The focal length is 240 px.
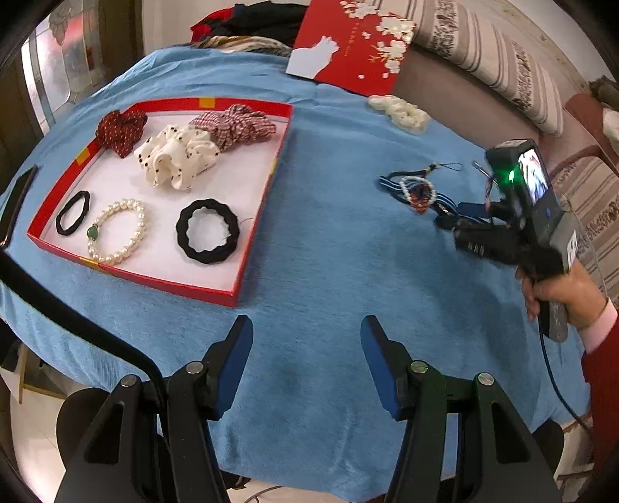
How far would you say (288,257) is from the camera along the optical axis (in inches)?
7.65

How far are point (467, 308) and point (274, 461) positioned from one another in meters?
0.23

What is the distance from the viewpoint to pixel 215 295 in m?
0.15

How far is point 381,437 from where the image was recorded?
13.5 centimetres

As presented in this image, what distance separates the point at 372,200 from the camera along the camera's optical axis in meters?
0.25

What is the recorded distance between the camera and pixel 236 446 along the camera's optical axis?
118 mm

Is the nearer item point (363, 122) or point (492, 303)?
point (492, 303)

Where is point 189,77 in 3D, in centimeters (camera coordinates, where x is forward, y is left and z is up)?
(35.7, 25.5, 39.1)

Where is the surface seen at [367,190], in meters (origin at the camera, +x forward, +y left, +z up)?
(0.258, -0.068, 0.077)

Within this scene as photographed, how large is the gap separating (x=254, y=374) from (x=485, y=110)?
0.77 meters

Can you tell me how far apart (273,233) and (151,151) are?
149mm

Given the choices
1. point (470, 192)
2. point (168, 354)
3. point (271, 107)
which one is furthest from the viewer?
point (470, 192)

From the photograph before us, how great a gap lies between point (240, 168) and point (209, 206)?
6.2cm

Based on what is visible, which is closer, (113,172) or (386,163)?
(113,172)

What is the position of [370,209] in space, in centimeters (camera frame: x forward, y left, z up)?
(24.4, -6.7, 5.2)

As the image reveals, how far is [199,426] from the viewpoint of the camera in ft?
0.16

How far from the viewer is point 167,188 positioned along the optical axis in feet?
0.65

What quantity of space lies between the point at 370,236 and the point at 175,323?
0.19 metres

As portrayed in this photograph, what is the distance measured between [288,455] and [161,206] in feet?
0.75

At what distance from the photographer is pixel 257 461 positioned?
4.53 inches

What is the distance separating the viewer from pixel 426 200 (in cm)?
27.2

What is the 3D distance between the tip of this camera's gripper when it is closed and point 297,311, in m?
0.04

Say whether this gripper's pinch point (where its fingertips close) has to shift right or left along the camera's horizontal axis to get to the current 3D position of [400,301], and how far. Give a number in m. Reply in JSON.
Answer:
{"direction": "right", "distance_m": 0.081}

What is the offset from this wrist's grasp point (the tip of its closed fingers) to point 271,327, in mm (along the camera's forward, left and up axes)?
(32, 25, -14)

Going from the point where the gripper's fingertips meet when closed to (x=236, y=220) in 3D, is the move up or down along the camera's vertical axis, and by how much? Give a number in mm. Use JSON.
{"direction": "up", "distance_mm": 66}

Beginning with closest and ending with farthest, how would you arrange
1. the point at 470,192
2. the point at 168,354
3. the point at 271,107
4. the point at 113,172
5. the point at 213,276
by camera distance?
the point at 168,354 < the point at 213,276 < the point at 113,172 < the point at 271,107 < the point at 470,192

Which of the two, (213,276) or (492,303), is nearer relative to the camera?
(213,276)
